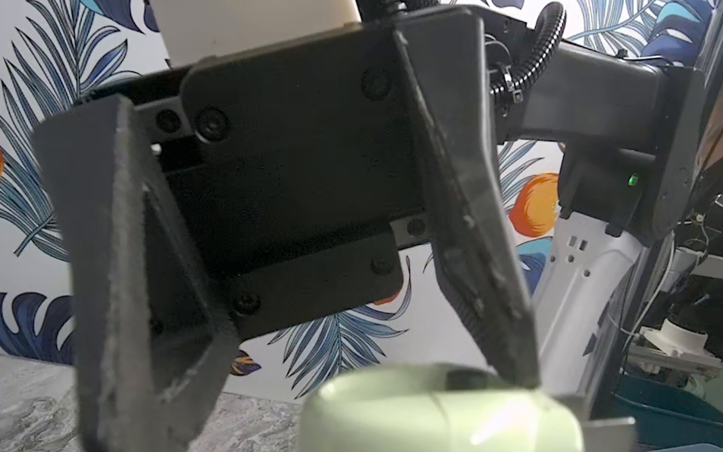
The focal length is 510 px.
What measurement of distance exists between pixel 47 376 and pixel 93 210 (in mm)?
643

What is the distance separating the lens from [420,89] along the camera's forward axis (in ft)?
0.373

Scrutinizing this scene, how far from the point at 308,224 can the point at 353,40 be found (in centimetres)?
4.8

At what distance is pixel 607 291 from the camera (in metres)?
0.415

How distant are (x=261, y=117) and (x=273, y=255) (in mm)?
36

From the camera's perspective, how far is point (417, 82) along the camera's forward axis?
0.115 meters

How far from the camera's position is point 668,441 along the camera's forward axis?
2.496 feet

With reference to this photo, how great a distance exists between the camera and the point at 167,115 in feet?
0.442

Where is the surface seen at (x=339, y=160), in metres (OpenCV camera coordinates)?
(-0.005, -0.016, 0.143)

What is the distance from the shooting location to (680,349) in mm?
1205

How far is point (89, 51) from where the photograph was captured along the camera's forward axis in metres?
0.674

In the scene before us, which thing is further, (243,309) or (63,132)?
(243,309)

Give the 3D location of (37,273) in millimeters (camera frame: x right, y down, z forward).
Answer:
(-428, 66, 740)

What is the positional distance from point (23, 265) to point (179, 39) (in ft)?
2.362

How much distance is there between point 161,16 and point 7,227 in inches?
27.86

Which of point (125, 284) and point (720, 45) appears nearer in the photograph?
point (125, 284)

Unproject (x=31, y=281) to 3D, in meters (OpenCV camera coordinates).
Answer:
(-0.437, 0.077, 0.742)

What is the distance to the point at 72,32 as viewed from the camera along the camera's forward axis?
2.193 feet

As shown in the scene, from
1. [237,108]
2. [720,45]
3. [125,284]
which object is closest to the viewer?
[125,284]

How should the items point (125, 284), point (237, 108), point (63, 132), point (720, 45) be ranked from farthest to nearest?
point (720, 45), point (237, 108), point (63, 132), point (125, 284)

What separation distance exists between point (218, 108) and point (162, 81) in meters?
0.015

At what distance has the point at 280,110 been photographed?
13.5 centimetres
